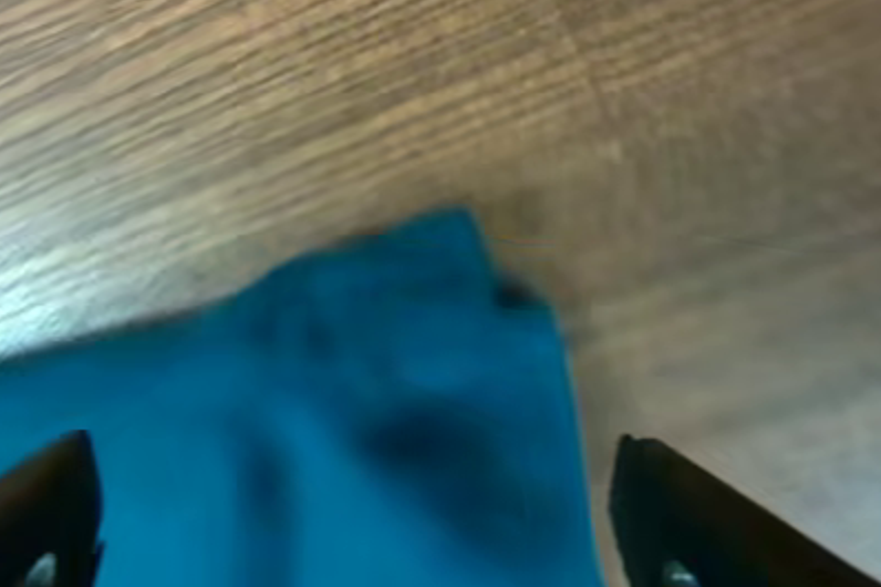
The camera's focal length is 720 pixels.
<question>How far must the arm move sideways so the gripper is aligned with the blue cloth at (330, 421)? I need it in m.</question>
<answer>left by 0.008 m</answer>
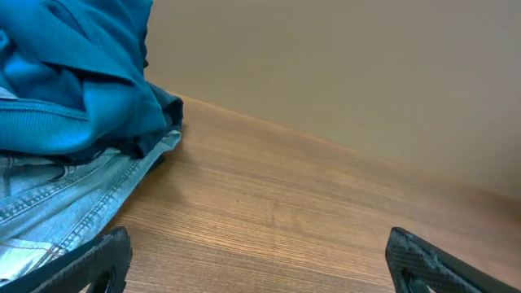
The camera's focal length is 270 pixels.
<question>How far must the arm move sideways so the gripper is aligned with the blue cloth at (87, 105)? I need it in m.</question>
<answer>left by 0.131 m</answer>
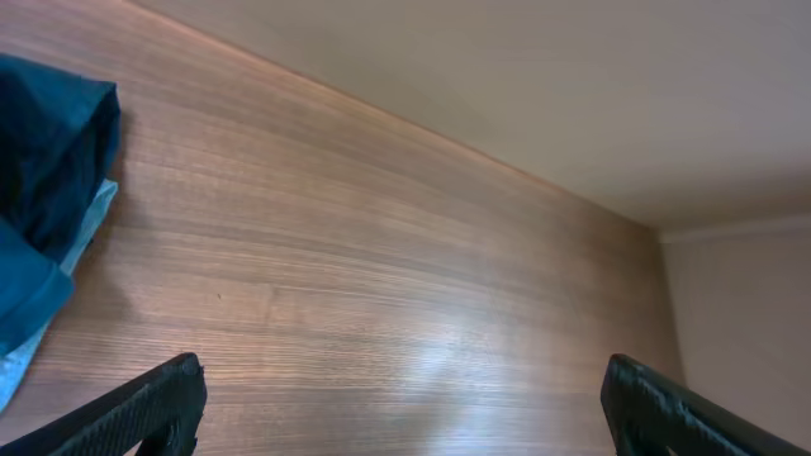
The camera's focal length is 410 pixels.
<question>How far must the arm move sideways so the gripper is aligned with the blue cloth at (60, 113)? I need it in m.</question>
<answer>left by 0.270 m</answer>
